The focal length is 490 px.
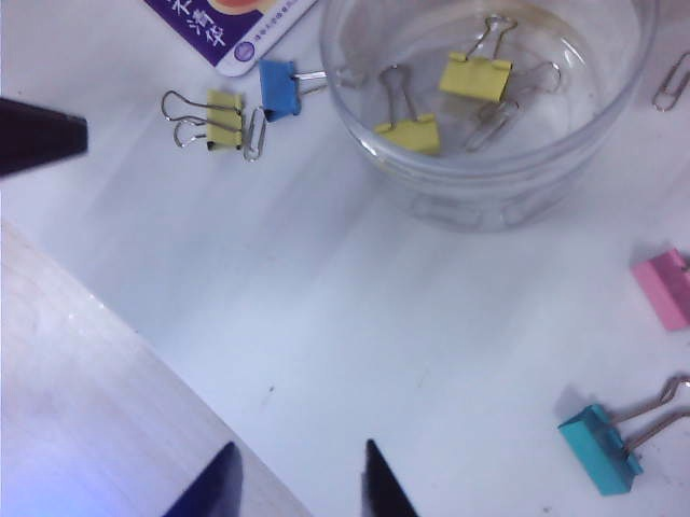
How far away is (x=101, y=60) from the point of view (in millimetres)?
259

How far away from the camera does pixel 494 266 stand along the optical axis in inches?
7.64

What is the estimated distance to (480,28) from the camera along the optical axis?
0.21 metres

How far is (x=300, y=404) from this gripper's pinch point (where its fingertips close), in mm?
108

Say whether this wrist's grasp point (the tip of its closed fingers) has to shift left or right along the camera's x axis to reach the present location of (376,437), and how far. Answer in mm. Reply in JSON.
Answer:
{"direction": "right", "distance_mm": 19}

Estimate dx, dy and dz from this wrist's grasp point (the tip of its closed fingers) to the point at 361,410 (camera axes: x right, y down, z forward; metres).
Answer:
(0.013, 0.024, 0.099)

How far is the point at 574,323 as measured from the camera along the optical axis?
0.18 meters

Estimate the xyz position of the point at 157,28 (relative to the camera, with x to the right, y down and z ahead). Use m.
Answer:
(-0.100, -0.118, 0.255)

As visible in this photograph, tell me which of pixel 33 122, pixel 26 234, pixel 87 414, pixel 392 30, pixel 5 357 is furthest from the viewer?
pixel 5 357

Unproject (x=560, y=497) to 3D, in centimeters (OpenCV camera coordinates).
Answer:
(7.3, 8.5, 17.3)

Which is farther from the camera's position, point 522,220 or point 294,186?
point 294,186

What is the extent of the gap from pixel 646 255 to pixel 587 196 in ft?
0.10

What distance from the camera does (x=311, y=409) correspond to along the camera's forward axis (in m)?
0.20

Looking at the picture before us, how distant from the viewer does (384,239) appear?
206mm

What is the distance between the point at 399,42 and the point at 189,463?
24.0 cm

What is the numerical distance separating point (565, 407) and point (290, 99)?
170mm

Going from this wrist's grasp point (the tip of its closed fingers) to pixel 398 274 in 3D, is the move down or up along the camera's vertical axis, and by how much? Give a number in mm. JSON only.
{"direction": "up", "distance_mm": 30}

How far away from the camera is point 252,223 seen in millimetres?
221

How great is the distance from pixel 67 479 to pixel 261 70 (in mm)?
251

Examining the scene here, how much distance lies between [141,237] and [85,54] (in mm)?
112

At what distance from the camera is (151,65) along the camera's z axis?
251 mm

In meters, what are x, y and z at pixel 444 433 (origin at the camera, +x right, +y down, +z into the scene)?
(0.035, 0.067, 0.186)

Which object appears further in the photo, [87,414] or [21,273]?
[21,273]

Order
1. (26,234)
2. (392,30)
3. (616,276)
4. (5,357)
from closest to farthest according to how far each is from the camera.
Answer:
(616,276)
(392,30)
(26,234)
(5,357)

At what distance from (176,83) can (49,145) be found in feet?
0.32

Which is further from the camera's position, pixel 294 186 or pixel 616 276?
pixel 294 186

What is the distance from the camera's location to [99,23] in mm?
265
